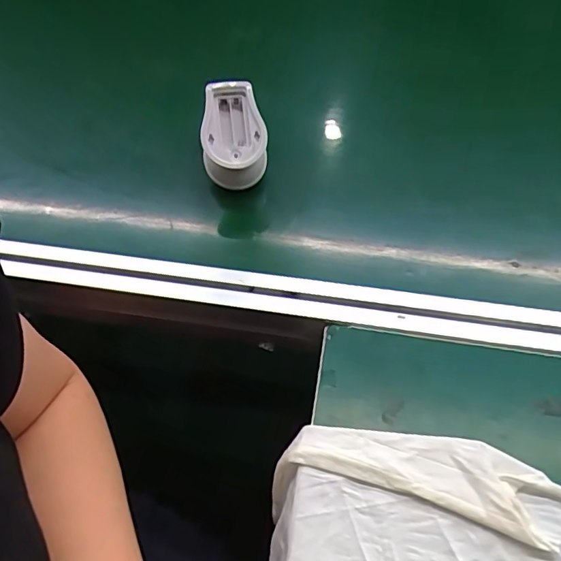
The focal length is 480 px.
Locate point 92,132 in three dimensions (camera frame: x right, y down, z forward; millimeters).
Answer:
(-222, -175, 565)

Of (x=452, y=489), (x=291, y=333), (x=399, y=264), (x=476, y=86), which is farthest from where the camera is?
(x=399, y=264)

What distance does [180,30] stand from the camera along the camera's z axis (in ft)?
2.72

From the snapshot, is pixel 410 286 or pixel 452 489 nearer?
pixel 452 489

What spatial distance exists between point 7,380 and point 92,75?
0.39 meters

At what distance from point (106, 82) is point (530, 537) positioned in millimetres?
574

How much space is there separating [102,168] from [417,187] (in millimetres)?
516

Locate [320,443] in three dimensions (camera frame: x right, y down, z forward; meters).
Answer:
(0.027, 0.112, 0.329)

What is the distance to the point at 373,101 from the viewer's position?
1.860 ft

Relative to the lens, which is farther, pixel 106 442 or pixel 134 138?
pixel 134 138

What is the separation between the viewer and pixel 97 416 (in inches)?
14.68

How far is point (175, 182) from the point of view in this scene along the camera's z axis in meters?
0.54

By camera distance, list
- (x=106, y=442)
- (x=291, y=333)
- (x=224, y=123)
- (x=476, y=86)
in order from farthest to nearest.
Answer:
(x=476, y=86) > (x=224, y=123) > (x=291, y=333) > (x=106, y=442)

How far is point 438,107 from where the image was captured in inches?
23.62

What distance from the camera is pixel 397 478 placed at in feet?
1.02

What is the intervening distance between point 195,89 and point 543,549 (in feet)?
1.53

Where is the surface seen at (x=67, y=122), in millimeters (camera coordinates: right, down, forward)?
(-254, -188, 570)

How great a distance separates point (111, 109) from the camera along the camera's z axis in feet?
1.79

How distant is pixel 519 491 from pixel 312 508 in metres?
0.14

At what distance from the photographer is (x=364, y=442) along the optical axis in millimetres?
333

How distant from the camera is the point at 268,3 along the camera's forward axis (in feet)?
2.46

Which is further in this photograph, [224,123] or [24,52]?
[24,52]

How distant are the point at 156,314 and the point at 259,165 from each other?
17.5 centimetres
